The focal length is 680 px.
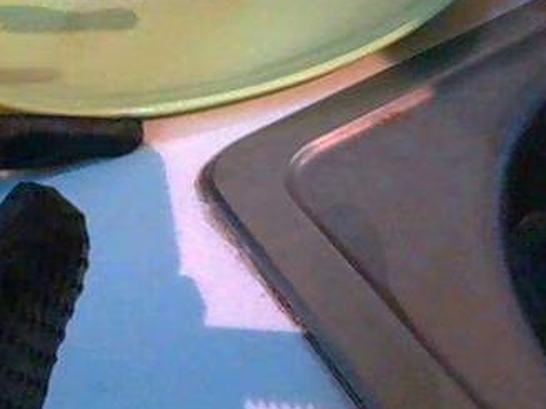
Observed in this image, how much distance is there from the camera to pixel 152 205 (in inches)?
8.30

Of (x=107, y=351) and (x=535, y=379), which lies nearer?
(x=535, y=379)

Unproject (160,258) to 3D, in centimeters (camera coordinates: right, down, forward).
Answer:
(-3.3, 1.6, 19.4)

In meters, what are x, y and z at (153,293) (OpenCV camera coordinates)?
(-0.033, 0.025, 0.186)

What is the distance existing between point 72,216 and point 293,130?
0.429 ft

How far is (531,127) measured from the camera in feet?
0.687

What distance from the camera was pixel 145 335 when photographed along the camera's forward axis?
17.6cm

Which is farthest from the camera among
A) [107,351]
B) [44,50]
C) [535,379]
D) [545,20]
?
[44,50]

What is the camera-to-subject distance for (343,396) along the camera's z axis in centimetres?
15.1

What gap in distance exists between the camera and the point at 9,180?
0.230m

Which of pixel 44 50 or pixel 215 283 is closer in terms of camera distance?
pixel 215 283

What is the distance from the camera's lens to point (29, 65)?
10.78 inches

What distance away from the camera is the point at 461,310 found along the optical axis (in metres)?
0.160

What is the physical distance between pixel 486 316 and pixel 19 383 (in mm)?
114

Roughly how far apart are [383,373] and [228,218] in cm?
6.7

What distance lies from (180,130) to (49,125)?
44 mm

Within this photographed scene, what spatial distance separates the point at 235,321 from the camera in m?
0.172

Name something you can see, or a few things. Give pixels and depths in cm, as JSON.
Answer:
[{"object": "counter", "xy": [150, 328], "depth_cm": 17.7}]
